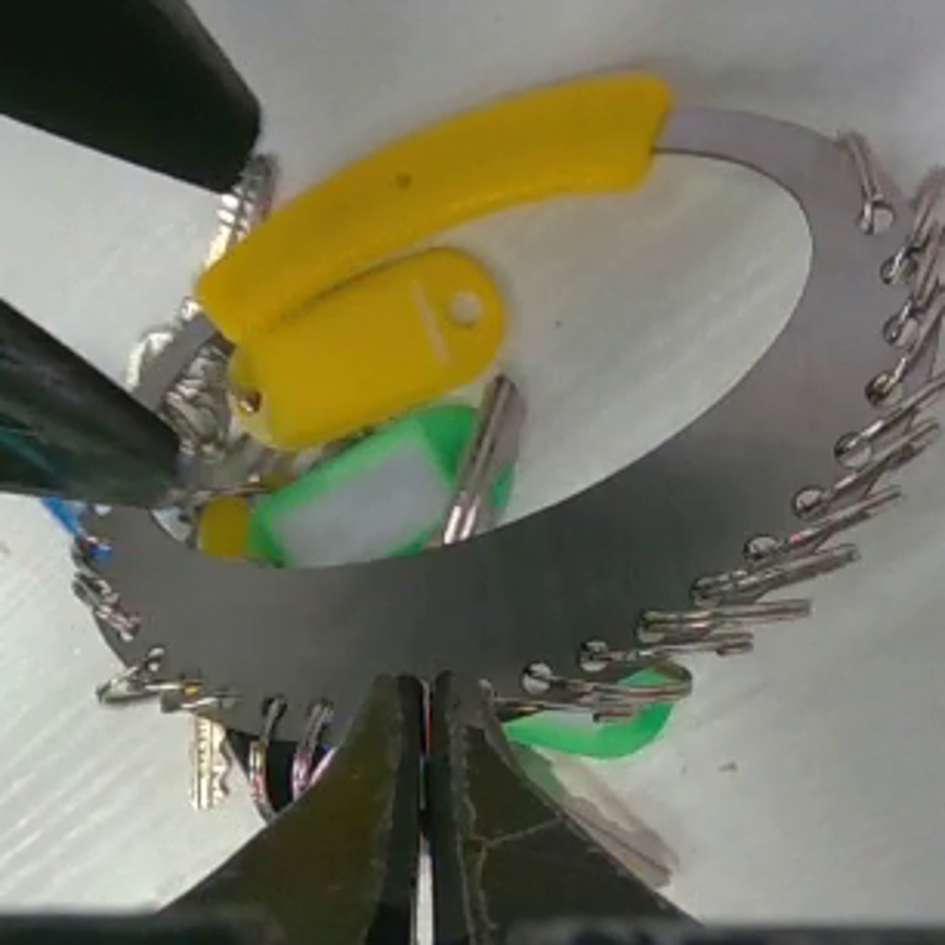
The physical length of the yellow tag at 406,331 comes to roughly 4.5 centimetres.
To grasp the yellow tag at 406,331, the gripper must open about 2.2 centimetres.
